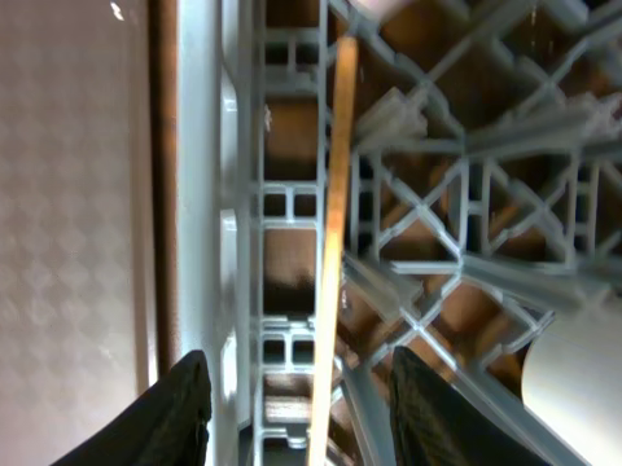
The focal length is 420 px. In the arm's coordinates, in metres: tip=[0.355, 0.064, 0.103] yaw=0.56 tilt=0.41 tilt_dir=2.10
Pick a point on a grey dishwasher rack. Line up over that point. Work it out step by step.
Grey dishwasher rack: at (268, 206)
Spot straight below the gripper: (288, 298)
Offset right in the picture ≈ -0.009 m
Offset up in the picture ≈ 0.044 m
Picture right, in the arm's axes = (cos(yaw), sin(yaw)) = (cos(0.56), sin(0.56)) = (0.847, 0.531)
Picture up, in the arm's axes = (-sin(yaw), cos(yaw)) = (-0.531, 0.847)
Move = offset right * picture right + offset up * picture up = -0.009 * (0.847, 0.531) + 0.044 * (-0.531, 0.847) = (-0.031, 0.032) m
Goal = tip + move = (0.355, 0.064) + (-0.031, 0.032) = (0.324, 0.096) m
Distance to move = sqrt((-0.031)^2 + 0.032^2) = 0.045 m
Already lined up (within 0.02 m)? 0.045 >= 0.02, so no
